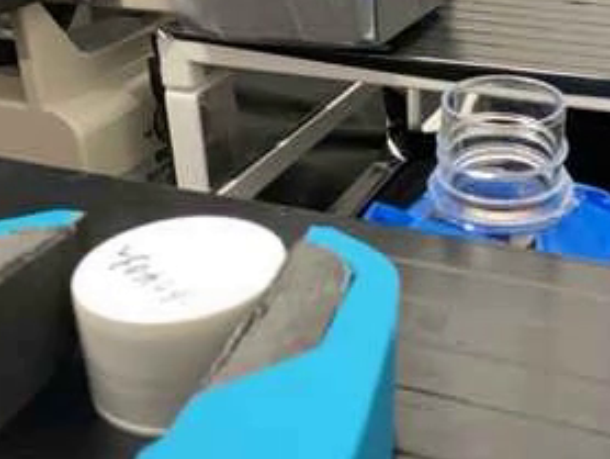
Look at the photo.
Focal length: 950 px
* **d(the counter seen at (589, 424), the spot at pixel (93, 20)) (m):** 0.339
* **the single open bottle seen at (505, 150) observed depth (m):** 0.250
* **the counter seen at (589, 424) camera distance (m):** 0.169
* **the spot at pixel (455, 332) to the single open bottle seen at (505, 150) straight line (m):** 0.070
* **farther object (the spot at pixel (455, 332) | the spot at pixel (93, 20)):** spot at pixel (93, 20)
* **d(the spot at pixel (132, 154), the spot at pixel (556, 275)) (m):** 0.287
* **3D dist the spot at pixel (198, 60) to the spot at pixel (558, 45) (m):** 0.150
